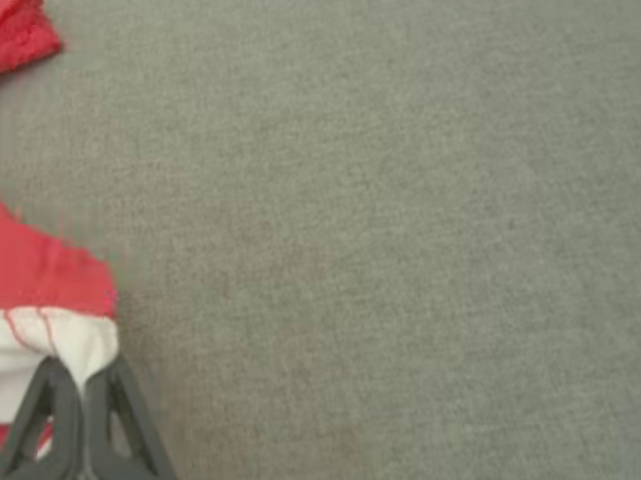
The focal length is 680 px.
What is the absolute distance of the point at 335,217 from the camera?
245 millimetres

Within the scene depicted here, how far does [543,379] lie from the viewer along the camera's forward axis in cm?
21.3

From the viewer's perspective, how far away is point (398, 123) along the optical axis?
27.4cm

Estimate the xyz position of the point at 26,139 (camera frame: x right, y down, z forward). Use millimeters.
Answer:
(-119, -45, 270)

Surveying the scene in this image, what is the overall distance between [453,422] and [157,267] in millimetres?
104

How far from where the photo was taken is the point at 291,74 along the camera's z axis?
0.959 feet

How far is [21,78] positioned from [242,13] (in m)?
0.104

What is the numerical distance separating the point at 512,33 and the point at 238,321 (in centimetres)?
16.7

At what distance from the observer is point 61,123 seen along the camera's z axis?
27.6 cm

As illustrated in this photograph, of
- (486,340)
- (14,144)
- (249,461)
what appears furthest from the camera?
(14,144)

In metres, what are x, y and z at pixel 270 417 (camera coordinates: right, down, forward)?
(-0.013, 0.051, 0.199)

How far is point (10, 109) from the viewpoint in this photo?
284 mm

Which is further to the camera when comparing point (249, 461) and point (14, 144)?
point (14, 144)

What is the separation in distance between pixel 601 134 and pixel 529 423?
4.50 inches

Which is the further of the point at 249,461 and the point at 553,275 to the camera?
the point at 553,275

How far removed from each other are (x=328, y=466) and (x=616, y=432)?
7.6 cm

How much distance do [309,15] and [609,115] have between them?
0.402 ft

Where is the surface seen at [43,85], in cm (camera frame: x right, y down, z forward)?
(-12.1, -7.2, 29.4)

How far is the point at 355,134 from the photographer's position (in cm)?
27.0

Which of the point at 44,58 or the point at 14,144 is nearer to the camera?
the point at 14,144

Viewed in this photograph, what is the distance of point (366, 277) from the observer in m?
0.230

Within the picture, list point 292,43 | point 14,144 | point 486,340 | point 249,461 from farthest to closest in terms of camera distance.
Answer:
point 292,43 → point 14,144 → point 486,340 → point 249,461

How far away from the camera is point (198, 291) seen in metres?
0.224
